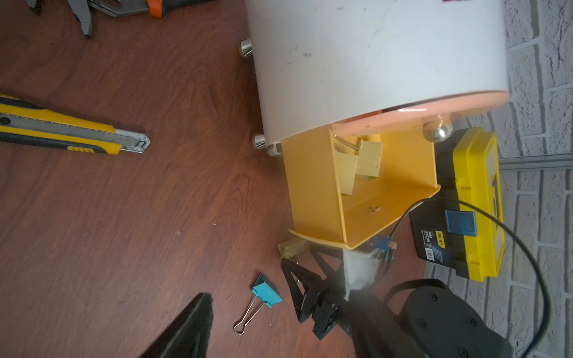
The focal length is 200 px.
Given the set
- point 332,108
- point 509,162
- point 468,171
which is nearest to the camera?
point 332,108

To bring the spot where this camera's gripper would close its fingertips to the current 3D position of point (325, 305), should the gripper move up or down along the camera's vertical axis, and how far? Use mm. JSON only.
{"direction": "down", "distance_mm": 86}

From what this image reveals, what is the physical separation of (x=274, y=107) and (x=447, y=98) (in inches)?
5.21

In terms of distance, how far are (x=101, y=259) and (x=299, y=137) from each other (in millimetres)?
238

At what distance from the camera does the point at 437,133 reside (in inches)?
7.36

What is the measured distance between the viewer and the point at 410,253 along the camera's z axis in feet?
2.057

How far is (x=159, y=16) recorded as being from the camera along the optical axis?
0.232m

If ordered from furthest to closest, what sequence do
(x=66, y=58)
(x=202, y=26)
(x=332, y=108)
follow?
(x=202, y=26), (x=66, y=58), (x=332, y=108)

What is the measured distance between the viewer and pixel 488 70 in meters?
0.136

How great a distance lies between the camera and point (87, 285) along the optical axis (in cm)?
20.5

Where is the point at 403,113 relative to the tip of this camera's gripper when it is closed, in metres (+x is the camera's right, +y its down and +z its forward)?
(0.081, -0.094, 0.039)

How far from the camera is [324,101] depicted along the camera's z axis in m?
0.152

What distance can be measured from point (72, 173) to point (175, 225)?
0.355ft

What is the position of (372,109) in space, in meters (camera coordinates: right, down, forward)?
(0.061, -0.047, 0.136)

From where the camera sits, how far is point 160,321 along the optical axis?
24.3cm

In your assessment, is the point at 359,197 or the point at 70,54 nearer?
the point at 70,54

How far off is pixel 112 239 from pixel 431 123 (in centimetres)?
34.3

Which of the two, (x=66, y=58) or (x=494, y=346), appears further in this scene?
(x=66, y=58)

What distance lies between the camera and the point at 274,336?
33.9cm

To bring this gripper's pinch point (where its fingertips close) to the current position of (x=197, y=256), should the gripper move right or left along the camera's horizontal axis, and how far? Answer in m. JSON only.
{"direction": "left", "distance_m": 0.114}

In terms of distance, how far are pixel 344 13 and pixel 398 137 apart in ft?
0.691

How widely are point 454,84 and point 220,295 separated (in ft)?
1.074

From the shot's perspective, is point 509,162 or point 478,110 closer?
point 478,110

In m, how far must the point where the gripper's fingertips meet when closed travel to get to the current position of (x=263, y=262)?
0.243

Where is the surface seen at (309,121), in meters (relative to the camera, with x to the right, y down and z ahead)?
(0.021, -0.047, 0.163)

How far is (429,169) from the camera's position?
0.283 metres

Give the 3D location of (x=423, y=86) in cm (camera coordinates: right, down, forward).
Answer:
(9.0, -5.8, 12.8)
